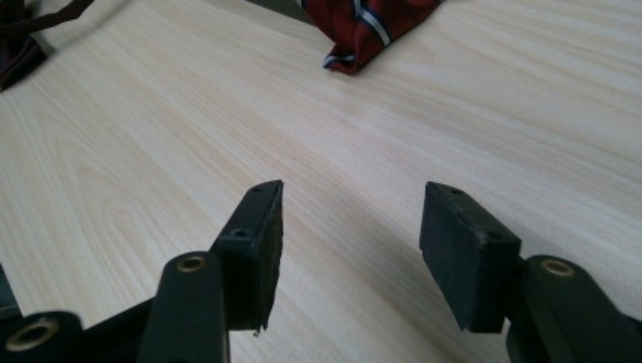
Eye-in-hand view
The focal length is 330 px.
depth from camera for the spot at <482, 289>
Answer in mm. Looks like 71 millimeters.
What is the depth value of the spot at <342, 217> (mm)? Around 147 millimeters.
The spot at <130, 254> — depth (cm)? Roughly 17.3 centimeters from the viewpoint.
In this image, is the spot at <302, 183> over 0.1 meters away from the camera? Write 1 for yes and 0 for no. 1
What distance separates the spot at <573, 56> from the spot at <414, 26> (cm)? It's about 7.4 centimeters.
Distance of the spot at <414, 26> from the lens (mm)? 175 millimeters, roughly.
